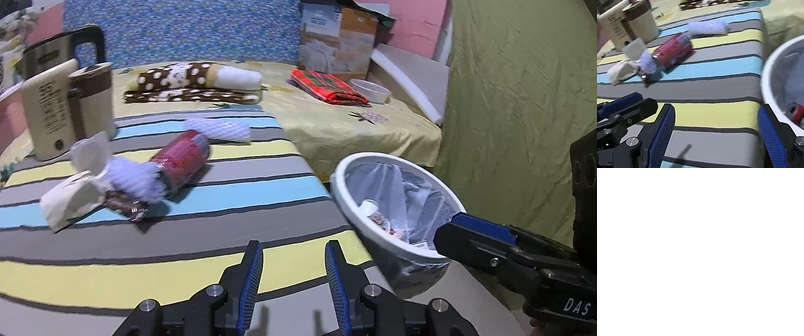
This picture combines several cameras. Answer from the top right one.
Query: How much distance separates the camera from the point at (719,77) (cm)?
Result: 30.0
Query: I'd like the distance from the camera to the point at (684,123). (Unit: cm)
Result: 25.5
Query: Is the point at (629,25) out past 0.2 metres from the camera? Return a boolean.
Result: True
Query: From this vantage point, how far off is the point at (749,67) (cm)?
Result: 28.9
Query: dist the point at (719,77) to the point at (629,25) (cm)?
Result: 34.4
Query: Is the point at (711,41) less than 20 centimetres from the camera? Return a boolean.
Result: False
